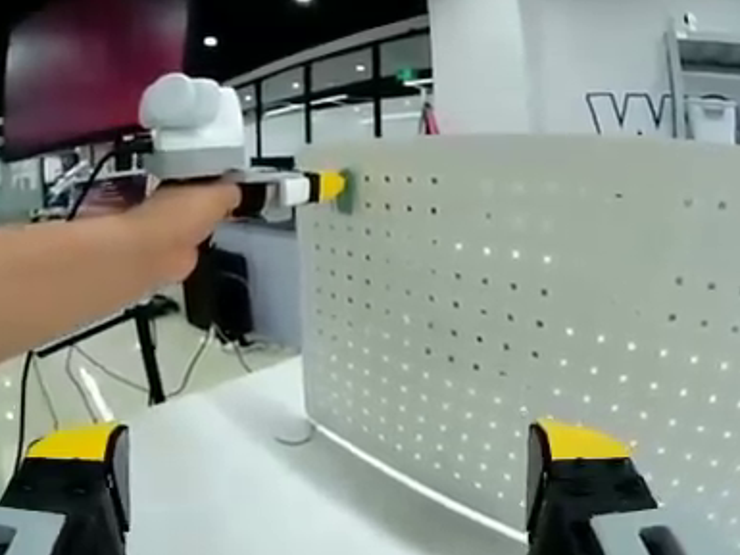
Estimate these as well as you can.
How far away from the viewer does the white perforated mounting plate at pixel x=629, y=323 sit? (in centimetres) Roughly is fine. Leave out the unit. 24
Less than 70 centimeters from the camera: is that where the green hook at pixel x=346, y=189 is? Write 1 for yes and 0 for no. 1
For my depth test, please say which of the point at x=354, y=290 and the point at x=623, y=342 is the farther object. point at x=354, y=290
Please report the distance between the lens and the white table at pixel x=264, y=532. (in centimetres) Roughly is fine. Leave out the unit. 34
